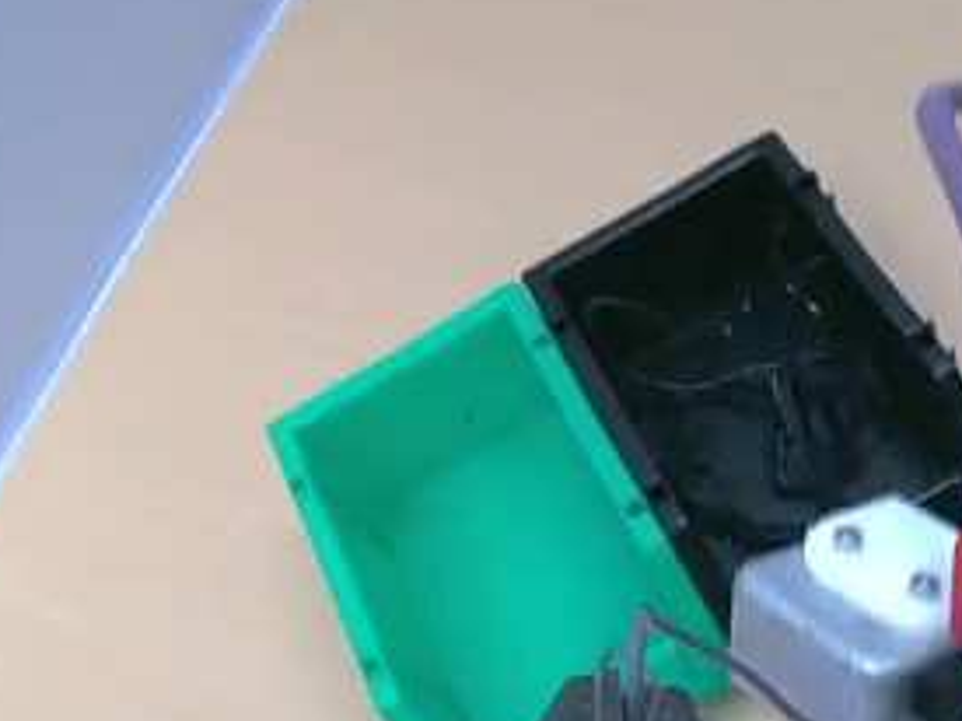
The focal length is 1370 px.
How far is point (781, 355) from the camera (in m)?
0.582
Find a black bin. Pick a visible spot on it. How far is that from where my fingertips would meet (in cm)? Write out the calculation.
Where the fingertips would meet: at (631, 704), depth ~ 14.9 cm
Black bin: at (746, 341), depth ~ 59.9 cm
Forward = object depth - fingertip depth = 59.9 - 14.9 = 45.0 cm
Right of the fingertips ~ 3.3 cm
Down from the fingertips ~ -10.9 cm
Straight-line distance = sqrt(forward**2 + right**2 + down**2) = sqrt(45.0**2 + 3.3**2 + (-10.9)**2) = 46.4 cm
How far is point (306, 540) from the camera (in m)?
0.628
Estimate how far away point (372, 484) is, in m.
0.600
